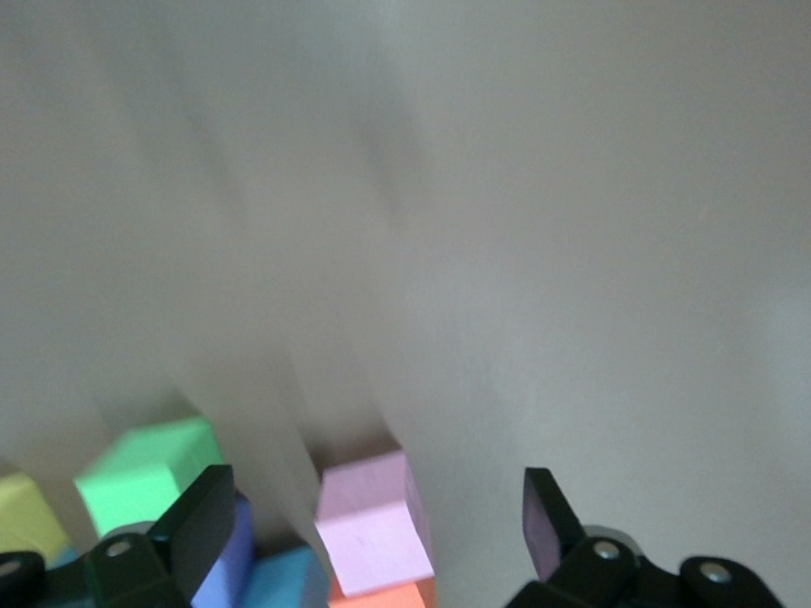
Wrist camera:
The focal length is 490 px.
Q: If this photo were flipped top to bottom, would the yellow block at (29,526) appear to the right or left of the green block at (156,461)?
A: Left.
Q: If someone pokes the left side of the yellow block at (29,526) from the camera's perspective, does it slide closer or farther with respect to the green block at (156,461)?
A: Closer.
